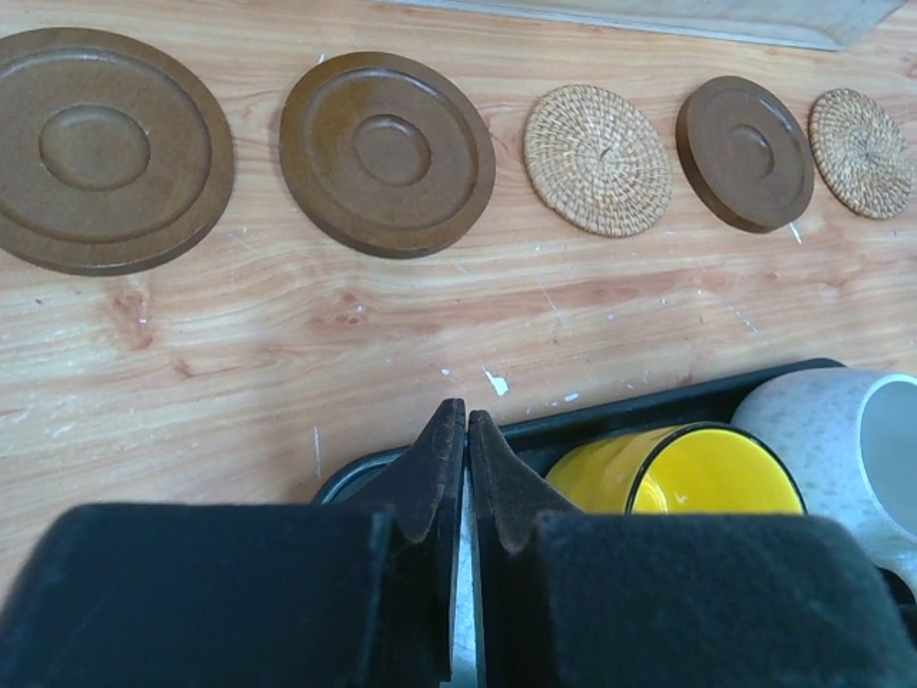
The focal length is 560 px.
Query: How wide must the gripper open to fit around the woven coaster at pixel (596, 161) (centimetres)? Tell me briefly.
Result: In reality, the woven coaster at pixel (596, 161) is 9.7 centimeters wide.
Query: Give me the range from the camera to the yellow cup at pixel (698, 466). Use centimetres. Tell me briefly.
Result: The distance between the lens and the yellow cup at pixel (698, 466) is 24.4 centimeters.
Query: How far off is the woven coaster at pixel (596, 161) from whoever took this picture (centimetres)? Tell me briefly.
Result: The z-distance from the camera to the woven coaster at pixel (596, 161) is 32.7 centimeters.
Query: Estimate depth: the white cup at pixel (838, 426). Use centimetres. Tell me briefly.
Result: From the lens, the white cup at pixel (838, 426) is about 24.8 centimeters away.
